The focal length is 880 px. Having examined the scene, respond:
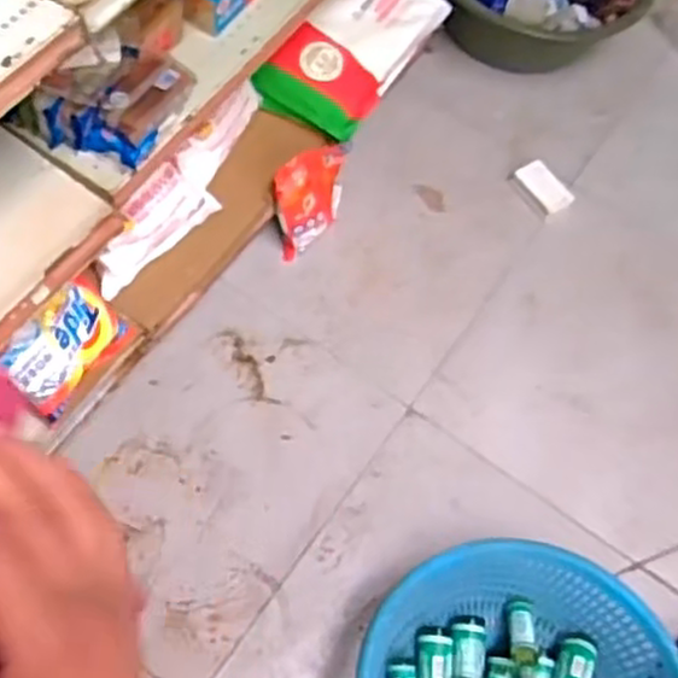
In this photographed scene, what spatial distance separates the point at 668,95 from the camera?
1.860 m

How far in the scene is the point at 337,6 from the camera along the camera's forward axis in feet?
5.133

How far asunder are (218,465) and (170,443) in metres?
0.085

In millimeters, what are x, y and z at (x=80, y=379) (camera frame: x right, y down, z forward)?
(-375, 58, 1240)

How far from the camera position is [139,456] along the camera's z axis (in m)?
1.368

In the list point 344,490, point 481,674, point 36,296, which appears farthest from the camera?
point 344,490

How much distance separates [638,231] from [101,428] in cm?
101.5

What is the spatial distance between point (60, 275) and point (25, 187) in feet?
0.427

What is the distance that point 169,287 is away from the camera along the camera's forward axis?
55.13 inches

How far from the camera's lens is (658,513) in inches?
57.48

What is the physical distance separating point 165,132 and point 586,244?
2.782 feet

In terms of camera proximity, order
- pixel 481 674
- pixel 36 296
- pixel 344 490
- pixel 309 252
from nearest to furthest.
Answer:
pixel 36 296
pixel 481 674
pixel 344 490
pixel 309 252

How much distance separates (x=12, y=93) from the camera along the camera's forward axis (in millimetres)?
787

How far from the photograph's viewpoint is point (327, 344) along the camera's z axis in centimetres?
149.7

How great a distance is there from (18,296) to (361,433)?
62.6 centimetres

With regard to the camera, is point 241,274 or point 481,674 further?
point 241,274

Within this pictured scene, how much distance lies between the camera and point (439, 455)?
144.3 centimetres

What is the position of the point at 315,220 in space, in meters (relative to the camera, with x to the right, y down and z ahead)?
(-0.044, -0.203, 1.532)

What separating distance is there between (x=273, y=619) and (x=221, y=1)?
0.877 meters

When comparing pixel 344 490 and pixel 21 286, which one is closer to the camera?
pixel 21 286

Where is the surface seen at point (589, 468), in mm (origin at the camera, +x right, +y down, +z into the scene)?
(403, 213, 1489)

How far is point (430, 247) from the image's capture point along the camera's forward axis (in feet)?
5.303

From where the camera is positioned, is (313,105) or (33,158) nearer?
(33,158)
